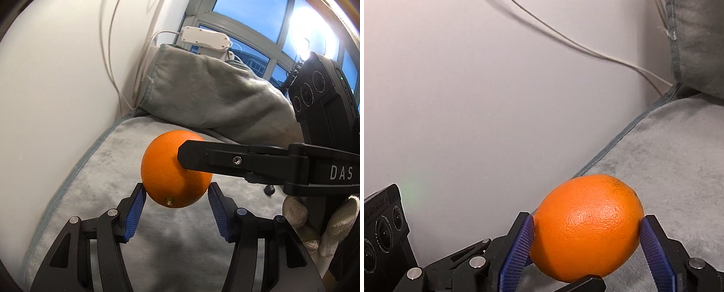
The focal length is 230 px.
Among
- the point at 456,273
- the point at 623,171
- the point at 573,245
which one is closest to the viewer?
the point at 456,273

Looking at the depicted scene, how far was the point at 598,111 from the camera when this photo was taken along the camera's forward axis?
0.937 feet

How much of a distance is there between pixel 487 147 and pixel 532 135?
0.182 ft

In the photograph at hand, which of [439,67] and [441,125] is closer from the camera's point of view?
[439,67]

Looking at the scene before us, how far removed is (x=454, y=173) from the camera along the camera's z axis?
252 mm

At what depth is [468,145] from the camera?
0.247 meters

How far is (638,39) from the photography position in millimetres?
261

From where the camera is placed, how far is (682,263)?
6.2 cm

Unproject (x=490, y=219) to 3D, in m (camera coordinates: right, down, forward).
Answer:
(-0.077, 0.099, 0.293)

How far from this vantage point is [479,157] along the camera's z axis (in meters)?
0.257

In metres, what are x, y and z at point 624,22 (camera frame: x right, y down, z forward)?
(0.096, -0.162, 0.245)

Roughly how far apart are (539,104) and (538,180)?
0.100m

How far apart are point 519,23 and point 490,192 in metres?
0.202

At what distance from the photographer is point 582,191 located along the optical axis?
116mm

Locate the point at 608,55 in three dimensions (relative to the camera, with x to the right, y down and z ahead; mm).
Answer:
(77, -116, 259)

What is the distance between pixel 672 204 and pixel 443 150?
0.248 metres

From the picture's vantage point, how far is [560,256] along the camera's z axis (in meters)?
0.106

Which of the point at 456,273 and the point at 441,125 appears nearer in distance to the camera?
the point at 456,273

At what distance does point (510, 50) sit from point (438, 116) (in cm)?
10.3

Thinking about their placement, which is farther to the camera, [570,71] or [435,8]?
[570,71]

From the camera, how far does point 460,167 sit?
252mm

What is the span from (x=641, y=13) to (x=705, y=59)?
11.0 centimetres

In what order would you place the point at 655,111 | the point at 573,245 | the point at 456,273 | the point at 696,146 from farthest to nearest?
the point at 655,111
the point at 696,146
the point at 573,245
the point at 456,273
